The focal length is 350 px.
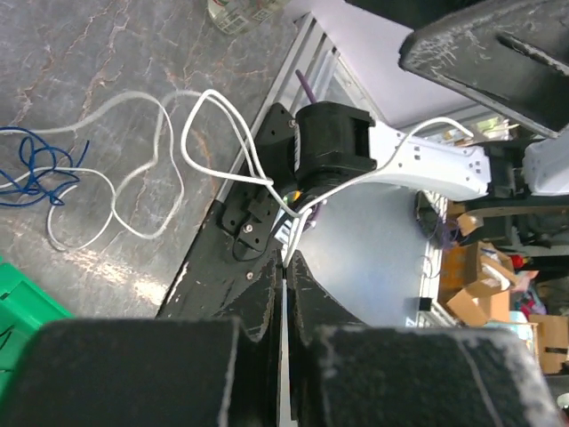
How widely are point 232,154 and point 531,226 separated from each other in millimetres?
3974

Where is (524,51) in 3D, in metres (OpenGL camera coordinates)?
(0.091, 0.063, -0.133)

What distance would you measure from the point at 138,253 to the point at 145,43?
214 mm

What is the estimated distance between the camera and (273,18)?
0.506 meters

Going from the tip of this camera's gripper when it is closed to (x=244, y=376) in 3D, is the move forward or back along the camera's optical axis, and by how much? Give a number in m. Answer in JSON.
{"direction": "back", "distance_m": 0.108}

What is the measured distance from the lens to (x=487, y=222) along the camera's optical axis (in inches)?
119.54

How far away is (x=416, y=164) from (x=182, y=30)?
0.298 metres

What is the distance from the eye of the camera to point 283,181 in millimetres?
401

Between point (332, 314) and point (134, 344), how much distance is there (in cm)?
5.6

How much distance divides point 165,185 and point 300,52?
326 mm

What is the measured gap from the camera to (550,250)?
350.8cm

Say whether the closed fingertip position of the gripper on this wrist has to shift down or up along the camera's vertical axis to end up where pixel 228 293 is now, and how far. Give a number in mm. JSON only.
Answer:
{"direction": "down", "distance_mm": 67}

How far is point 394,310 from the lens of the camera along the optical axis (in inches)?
25.03

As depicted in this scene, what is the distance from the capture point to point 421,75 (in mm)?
137

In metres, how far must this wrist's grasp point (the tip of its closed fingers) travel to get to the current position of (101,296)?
0.218

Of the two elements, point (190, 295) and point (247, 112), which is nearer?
point (190, 295)

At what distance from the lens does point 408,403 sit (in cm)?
2.9

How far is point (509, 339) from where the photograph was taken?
3.3cm

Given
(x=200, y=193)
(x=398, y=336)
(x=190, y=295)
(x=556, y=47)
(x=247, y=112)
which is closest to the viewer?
(x=398, y=336)

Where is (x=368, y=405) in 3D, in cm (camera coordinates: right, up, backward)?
(0.7, -1.6, -2.9)

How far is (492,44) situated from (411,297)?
2.071ft

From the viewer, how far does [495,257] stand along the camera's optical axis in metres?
2.327

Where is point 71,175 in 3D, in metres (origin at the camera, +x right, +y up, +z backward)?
(-0.182, 0.032, -0.288)

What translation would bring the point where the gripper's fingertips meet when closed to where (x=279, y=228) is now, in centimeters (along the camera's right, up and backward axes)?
(-1.1, 0.2, -30.3)

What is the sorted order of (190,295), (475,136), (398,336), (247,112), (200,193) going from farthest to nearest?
(475,136) > (247,112) > (200,193) > (190,295) > (398,336)

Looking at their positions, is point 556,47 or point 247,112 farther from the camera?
point 247,112
